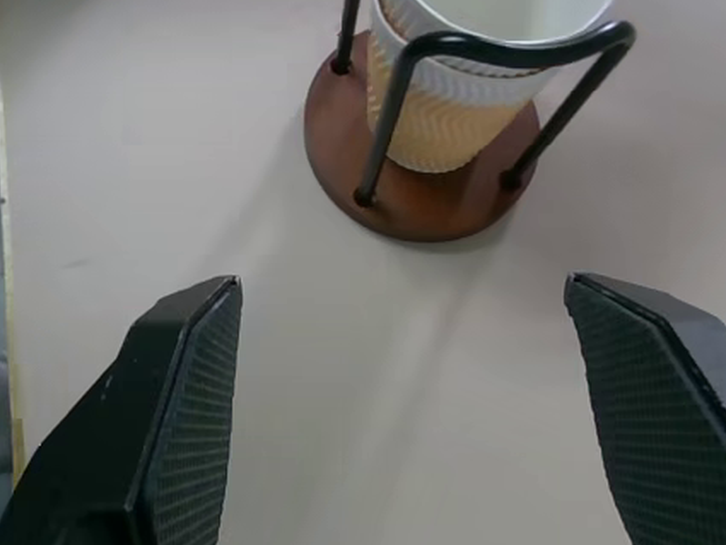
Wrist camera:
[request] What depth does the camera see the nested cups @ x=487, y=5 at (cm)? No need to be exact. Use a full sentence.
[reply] The nested cups @ x=487, y=5 appears at a camera distance of 25 centimeters.
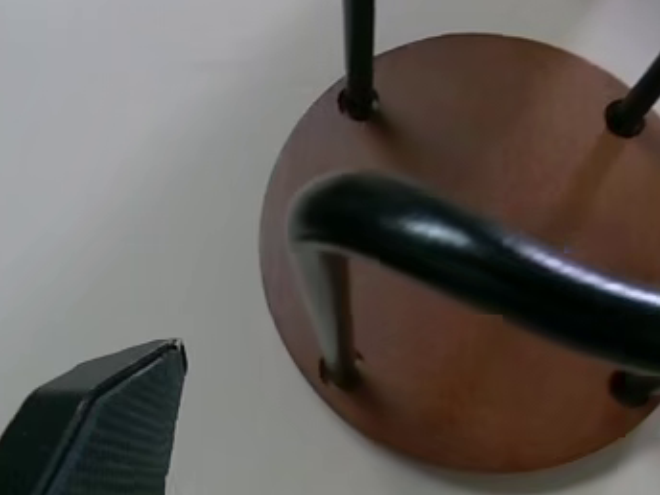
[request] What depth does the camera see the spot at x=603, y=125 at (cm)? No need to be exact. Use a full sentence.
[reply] The spot at x=603, y=125 appears at a camera distance of 19 centimeters.
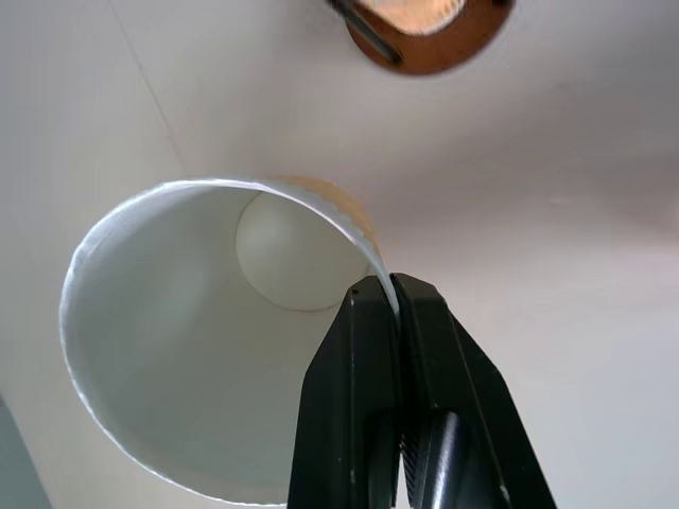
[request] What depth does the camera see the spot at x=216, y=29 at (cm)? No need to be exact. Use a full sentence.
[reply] The spot at x=216, y=29 appears at a camera distance of 30 centimeters.
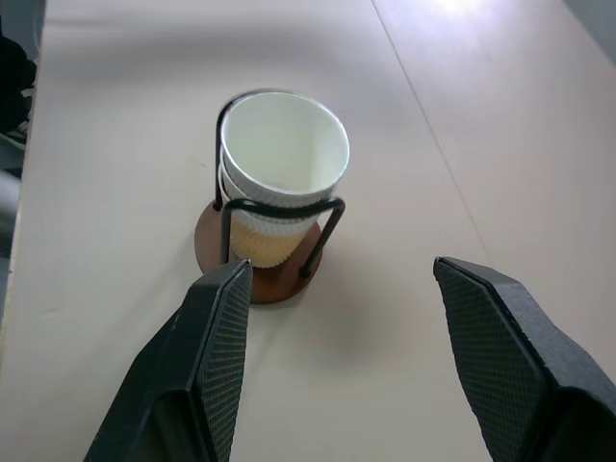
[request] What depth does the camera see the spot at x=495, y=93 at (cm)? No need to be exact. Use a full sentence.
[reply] The spot at x=495, y=93 appears at a camera distance of 49 centimeters.
